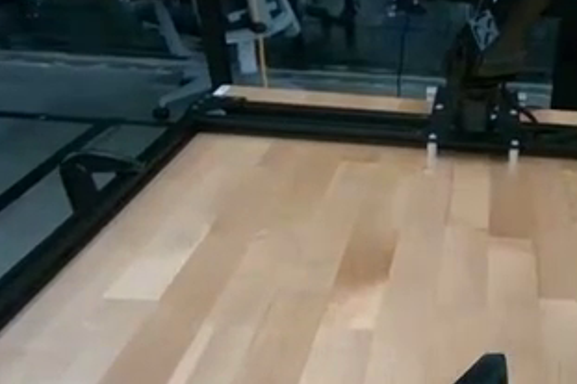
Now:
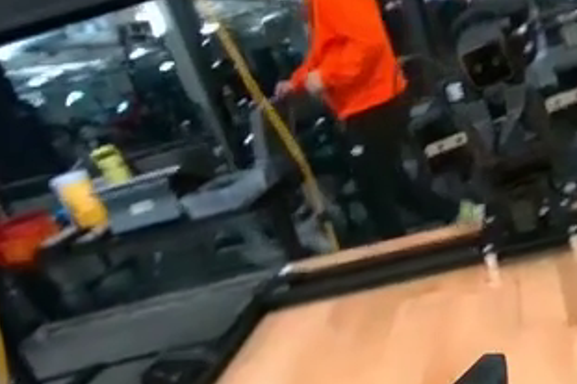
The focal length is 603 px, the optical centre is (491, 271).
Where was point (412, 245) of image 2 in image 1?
[359, 108]
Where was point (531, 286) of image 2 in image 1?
[463, 185]
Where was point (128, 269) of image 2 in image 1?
[11, 9]
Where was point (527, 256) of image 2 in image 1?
[465, 155]
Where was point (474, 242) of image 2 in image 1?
[419, 124]
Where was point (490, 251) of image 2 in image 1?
[433, 140]
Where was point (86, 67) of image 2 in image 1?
out of view
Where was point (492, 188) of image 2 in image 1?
[453, 81]
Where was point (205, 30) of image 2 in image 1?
out of view
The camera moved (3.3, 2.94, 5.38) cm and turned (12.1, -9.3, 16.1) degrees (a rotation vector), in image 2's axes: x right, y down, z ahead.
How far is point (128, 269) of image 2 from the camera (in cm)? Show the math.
Match in image 1: (11, 9)
Lens distortion: too large to triangulate
Estimated depth ≈ 360.7 cm
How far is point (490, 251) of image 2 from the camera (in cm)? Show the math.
Match in image 1: (433, 140)
Lens distortion: small
With the camera's turn undone = (433, 140) rotated by (-12.1, 9.3, -16.1) degrees = (515, 275)
Disparity in x = 515 - 490 = 25 px
Pixels from centre = 515 - 491 = 24 px
Depth = (focal length * move right - pixels from centre * move ahead) / disparity = (603 * 3.3 - 24 * 5.38) / 25 = (1989.9 - 129.12) / 25 = 1860.78 / 25 = 74.4 cm
